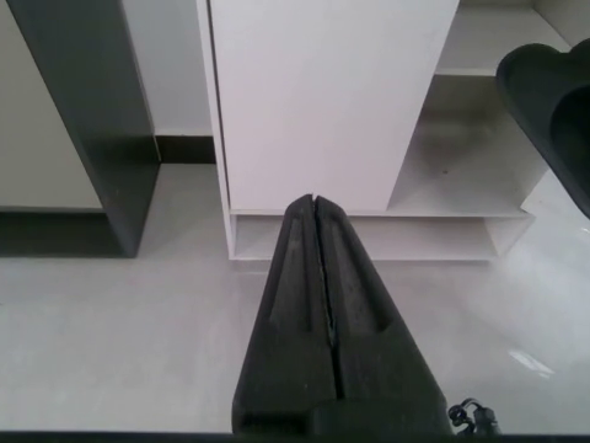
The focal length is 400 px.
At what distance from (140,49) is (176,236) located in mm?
360

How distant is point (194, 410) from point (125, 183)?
401mm

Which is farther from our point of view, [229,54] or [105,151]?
[105,151]

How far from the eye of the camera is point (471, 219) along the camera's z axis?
0.832m

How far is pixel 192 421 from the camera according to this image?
59.6 cm

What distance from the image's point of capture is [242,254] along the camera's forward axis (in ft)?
2.537

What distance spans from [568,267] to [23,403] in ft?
3.312

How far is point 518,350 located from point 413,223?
0.290 m

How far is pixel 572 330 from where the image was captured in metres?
0.742

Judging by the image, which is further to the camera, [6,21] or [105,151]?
[105,151]

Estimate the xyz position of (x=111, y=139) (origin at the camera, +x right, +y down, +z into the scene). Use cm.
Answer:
(-29.9, -13.2, 64.2)

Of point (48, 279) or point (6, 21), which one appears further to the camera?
point (48, 279)

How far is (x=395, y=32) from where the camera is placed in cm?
45.1

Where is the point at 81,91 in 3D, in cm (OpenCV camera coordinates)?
(-29.3, -17.8, 54.1)

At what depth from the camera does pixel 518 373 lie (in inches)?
26.96

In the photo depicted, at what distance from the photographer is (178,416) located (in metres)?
0.601

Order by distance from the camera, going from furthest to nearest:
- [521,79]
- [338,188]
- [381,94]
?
1. [338,188]
2. [381,94]
3. [521,79]

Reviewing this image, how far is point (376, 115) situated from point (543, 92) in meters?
0.212

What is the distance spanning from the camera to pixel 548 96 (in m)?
0.346

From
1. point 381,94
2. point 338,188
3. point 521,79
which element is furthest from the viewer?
point 338,188

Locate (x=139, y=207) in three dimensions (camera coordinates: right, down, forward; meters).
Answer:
(-0.307, -0.028, 0.780)

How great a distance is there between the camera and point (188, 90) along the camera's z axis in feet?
2.649

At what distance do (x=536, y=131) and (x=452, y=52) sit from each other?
0.280 m
